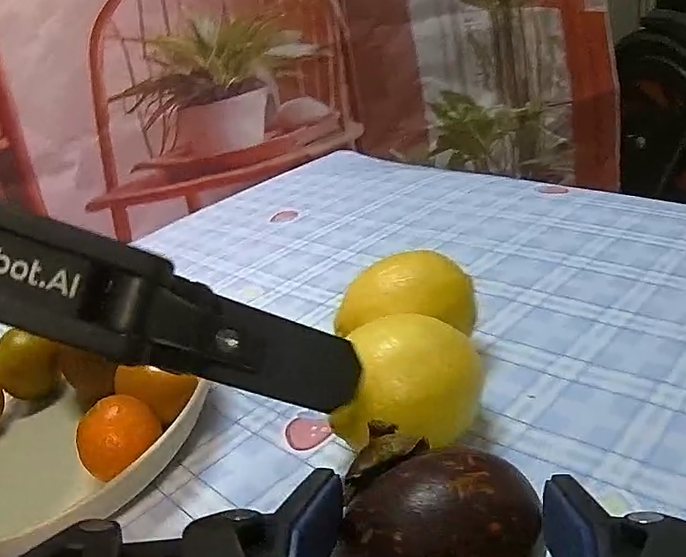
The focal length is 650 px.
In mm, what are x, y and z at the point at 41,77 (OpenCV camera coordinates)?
(-496, -329, 971)

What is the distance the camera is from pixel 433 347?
234mm

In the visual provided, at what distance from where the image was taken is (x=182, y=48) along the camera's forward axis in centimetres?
102.5

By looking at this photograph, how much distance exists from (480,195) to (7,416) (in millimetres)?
397

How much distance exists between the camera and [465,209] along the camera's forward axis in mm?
519

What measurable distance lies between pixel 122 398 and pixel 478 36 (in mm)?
1067

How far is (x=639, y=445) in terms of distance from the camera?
229 millimetres

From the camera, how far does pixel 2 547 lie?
21.6 cm

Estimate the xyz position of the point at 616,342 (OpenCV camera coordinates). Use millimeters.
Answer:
(130, 30, 297)

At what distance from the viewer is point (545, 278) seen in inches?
14.82

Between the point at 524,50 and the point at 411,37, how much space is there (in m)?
0.23

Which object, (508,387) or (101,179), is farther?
(101,179)

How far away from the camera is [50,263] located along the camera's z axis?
115 millimetres

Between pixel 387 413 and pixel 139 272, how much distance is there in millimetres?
118

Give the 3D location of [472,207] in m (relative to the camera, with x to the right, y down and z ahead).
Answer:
(0.103, -0.057, 0.523)

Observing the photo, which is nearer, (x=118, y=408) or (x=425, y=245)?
(x=118, y=408)

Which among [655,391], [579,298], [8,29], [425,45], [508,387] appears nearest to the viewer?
[655,391]

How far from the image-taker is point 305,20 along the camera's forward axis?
3.496 feet

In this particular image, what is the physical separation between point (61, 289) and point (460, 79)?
45.50 inches

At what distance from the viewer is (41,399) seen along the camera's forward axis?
0.35 meters

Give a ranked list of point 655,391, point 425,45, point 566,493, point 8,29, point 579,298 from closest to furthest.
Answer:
point 566,493 < point 655,391 < point 579,298 < point 8,29 < point 425,45

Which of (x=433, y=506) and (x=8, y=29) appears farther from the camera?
(x=8, y=29)

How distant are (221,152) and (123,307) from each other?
3.348 feet
